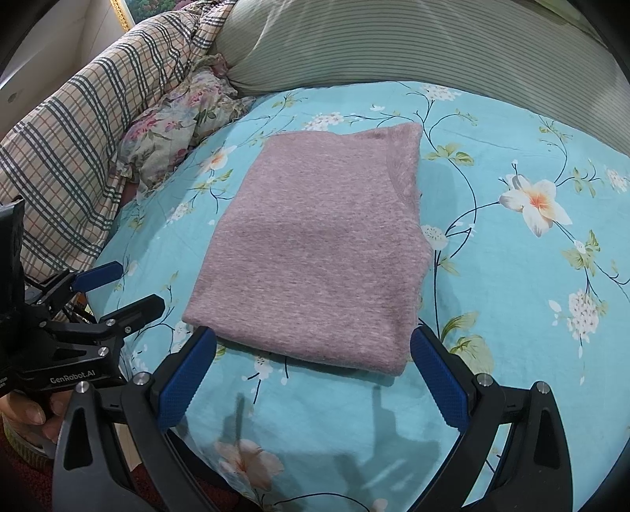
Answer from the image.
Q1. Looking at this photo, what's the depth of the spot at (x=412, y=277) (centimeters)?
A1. That's 17.0cm.

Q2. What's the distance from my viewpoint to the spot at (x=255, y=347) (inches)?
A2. 7.9in.

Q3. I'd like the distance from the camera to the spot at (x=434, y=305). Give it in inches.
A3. I'd estimate 7.6in.

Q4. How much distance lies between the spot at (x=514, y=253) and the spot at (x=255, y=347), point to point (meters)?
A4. roughly 0.272m

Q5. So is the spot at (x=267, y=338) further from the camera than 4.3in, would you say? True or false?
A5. True.

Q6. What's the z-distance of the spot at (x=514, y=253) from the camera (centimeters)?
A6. Estimated at 18.8cm.

